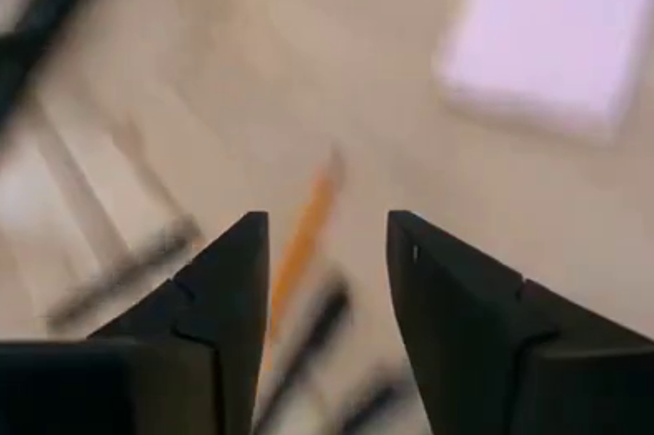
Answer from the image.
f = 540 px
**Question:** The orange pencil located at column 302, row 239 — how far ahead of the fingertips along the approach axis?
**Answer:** roughly 13.6 centimeters

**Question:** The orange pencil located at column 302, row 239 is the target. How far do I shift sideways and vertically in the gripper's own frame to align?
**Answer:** right by 0.4 centimeters, down by 8.3 centimeters

